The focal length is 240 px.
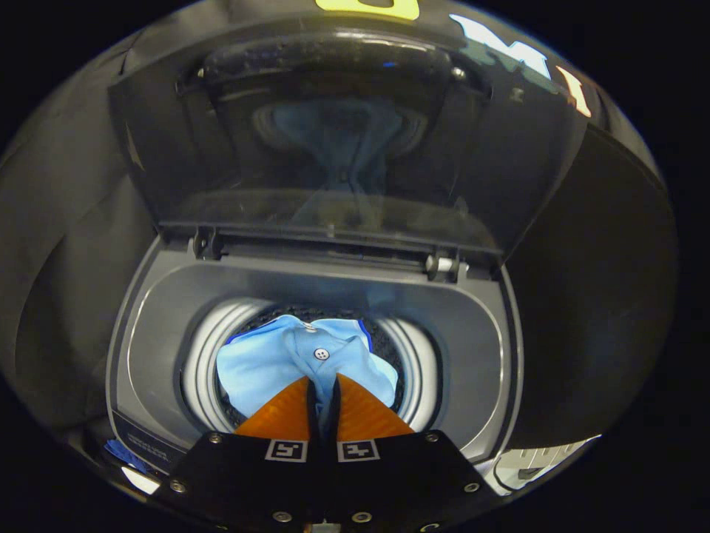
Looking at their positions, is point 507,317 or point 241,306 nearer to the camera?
point 507,317

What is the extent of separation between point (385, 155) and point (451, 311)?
18.2cm

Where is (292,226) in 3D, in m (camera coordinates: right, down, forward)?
(-0.060, -0.045, 0.227)

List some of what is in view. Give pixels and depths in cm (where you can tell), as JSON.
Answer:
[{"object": "light blue buttoned shirt", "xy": [265, 362]}, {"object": "control strip", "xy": [146, 447]}, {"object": "shiny drum", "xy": [203, 362], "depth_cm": 20.0}, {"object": "dark grey top-loading washing machine", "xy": [163, 349], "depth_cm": 17.4}]

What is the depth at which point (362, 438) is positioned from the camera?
7.1 centimetres

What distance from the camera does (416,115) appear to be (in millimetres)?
141

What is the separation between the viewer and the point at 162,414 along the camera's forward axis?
0.12 meters

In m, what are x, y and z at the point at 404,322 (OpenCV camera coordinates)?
(0.057, 0.071, 0.261)

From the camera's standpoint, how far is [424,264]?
240mm

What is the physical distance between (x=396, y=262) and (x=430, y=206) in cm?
7.3

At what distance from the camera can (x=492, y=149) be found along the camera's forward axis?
0.491 feet

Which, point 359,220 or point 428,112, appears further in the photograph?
point 359,220

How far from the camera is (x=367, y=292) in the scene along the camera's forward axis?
0.23 m

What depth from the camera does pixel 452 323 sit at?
241mm

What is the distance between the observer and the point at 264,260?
0.719 feet

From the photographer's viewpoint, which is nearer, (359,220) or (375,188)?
(375,188)

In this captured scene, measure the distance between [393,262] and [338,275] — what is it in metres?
0.06

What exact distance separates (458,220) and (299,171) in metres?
0.15
